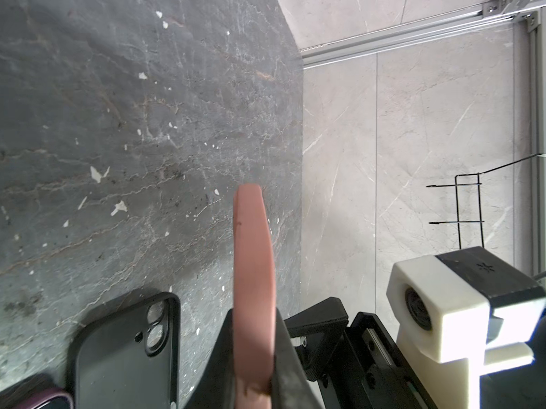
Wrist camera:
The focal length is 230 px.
- Check whether the distance from the camera to pixel (x=32, y=323) exceeds 0.05 m.
[A] No
[B] Yes
- [B]
- Where along the depth axis is pixel (x=202, y=126), counting from the camera?
[A] 0.220 m
[B] 0.356 m
[C] 0.084 m
[D] 0.136 m
- [A]
- Need the camera-distance difference: pixel (x=326, y=114) minus pixel (x=425, y=261).
[A] 0.761 m
[B] 1.092 m
[C] 0.531 m
- [C]
